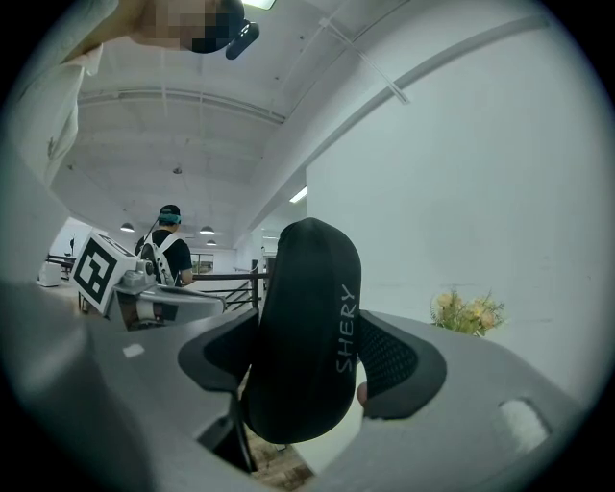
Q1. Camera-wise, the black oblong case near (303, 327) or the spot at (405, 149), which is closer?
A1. The black oblong case near (303, 327), I think.

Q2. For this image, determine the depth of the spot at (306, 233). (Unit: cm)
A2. The camera is 11.0 centimeters from the spot at (306, 233).

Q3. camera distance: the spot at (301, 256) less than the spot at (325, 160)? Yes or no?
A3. yes

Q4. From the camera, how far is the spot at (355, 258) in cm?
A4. It's about 11.3 centimeters away.

